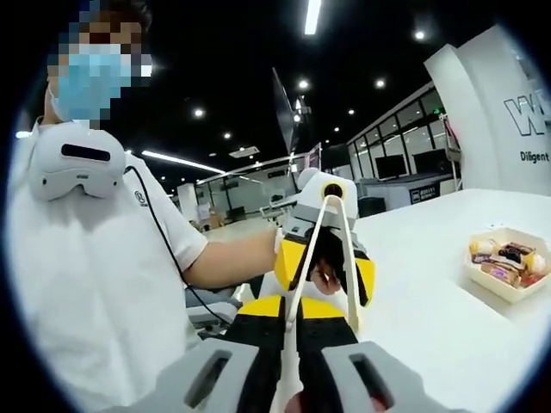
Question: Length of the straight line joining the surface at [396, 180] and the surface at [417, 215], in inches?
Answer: 85.9 inches

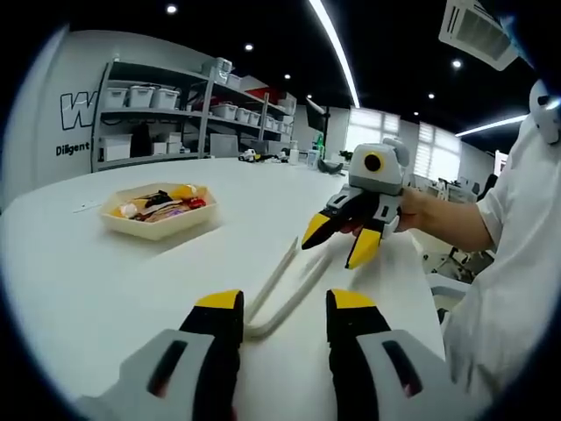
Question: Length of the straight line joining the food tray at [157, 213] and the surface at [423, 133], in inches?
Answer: 240.1 inches

